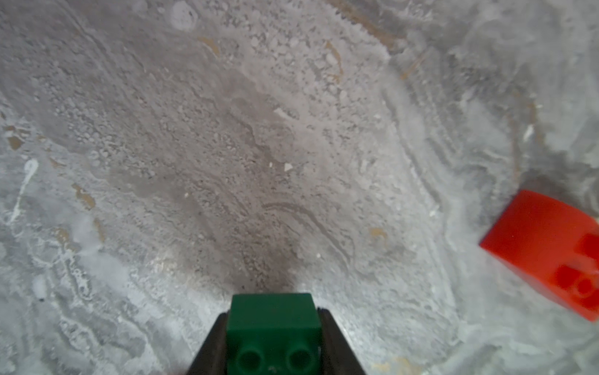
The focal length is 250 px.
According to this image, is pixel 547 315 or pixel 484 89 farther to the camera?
pixel 547 315

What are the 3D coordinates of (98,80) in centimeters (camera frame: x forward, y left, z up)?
(8.9, 8.0, 4.0)

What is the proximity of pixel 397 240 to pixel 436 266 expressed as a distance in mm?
24

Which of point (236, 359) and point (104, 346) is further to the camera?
point (104, 346)

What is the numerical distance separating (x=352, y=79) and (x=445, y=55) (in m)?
0.04

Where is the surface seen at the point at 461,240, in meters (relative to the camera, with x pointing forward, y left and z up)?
(0.127, -0.076, -0.023)

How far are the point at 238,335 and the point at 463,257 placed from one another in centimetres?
11.2

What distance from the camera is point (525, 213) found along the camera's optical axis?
0.12m

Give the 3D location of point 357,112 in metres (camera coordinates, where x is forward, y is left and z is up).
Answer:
(0.108, -0.024, 0.030)

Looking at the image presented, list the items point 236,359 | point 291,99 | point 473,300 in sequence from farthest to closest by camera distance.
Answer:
point 473,300, point 291,99, point 236,359

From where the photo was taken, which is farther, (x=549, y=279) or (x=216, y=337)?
(x=549, y=279)

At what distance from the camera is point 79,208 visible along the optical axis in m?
0.10

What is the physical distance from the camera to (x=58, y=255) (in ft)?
0.32

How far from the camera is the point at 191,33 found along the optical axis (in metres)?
0.09

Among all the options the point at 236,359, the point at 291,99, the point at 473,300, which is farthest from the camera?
the point at 473,300

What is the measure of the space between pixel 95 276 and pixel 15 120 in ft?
0.22

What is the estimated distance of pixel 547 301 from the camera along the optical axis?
0.14 metres

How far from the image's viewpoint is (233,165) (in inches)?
4.06

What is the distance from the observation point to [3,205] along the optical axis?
9.0cm

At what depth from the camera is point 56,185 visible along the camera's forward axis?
9.2 cm

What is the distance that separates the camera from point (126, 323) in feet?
0.35

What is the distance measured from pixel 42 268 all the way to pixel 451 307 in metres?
0.19

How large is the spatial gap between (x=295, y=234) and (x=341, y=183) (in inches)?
1.17
